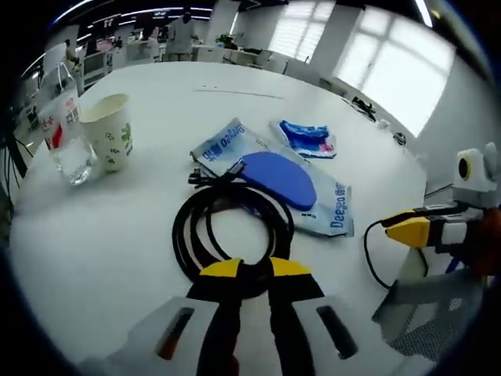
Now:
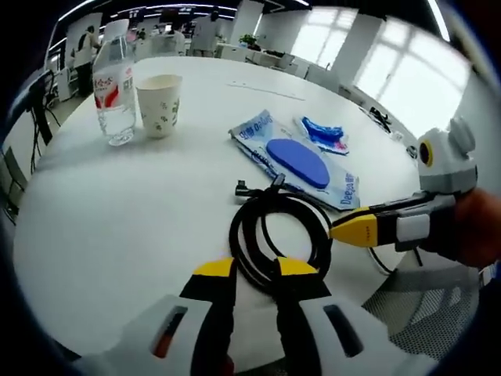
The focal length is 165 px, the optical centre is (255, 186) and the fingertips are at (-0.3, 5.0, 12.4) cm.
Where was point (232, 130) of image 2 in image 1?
[194, 152]
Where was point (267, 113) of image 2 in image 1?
[237, 122]
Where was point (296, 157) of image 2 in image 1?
[274, 174]
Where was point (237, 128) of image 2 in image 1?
[199, 148]
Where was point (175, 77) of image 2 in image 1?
[123, 98]
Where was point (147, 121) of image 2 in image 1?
[99, 155]
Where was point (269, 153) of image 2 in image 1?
[241, 174]
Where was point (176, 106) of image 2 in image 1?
[127, 133]
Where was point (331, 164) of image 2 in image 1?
[317, 174]
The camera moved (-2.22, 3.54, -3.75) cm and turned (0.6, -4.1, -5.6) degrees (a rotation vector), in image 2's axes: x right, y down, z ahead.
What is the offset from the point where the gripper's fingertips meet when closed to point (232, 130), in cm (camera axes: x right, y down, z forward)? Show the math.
In image 1: (194, 152)
Lens distortion: too large to triangulate
Depth by eye ≈ 22.8 cm
Right of the camera ≈ -3.3 cm
Down from the camera ≈ -8.1 cm
From the fingertips = (right, down, depth) − fingertips = (-3.3, -8.1, 22.8) − (-0.3, 5.0, 12.4) = (-3.0, -13.1, 10.4) cm
Would closing now pinch that exact spot? no
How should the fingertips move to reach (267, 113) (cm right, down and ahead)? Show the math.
In image 1: (237, 122)
Lens distortion: too large to triangulate
Depth by eye ≈ 28.0 cm
Right of the camera ≈ 2.2 cm
Down from the camera ≈ -13.2 cm
From the fingertips = (right, down, depth) − fingertips = (2.2, -13.2, 28.0) − (-0.3, 5.0, 12.4) = (2.5, -18.2, 15.6) cm
Would closing now pinch that exact spot? no
